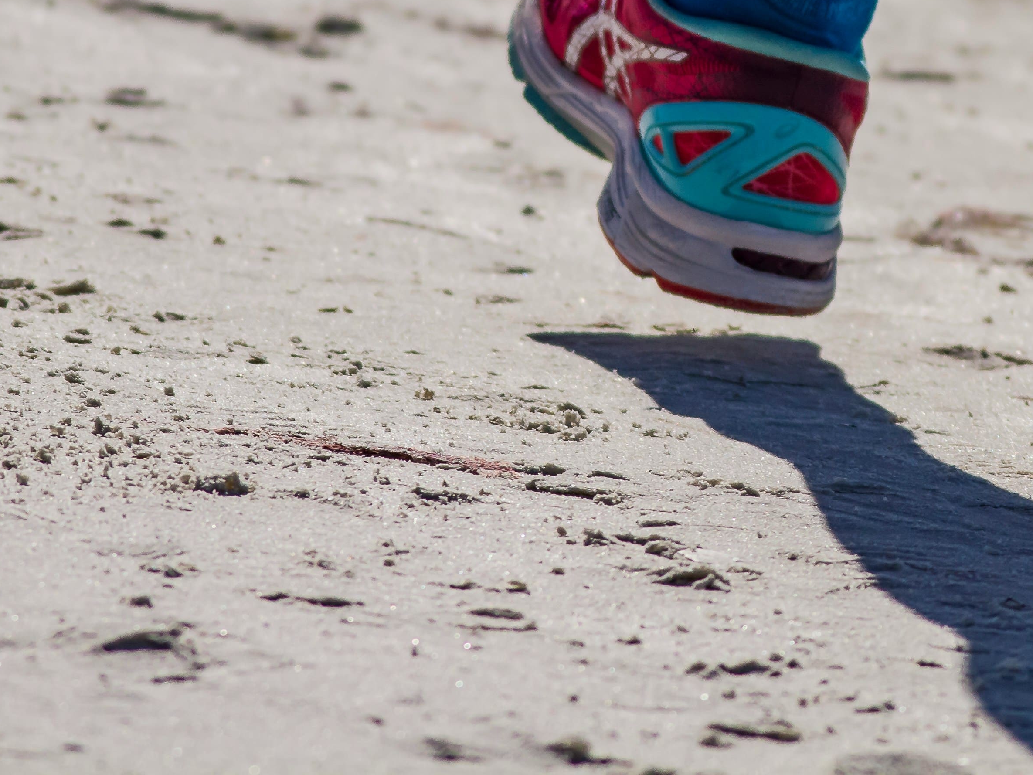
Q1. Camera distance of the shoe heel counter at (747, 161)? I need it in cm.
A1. about 129 centimetres

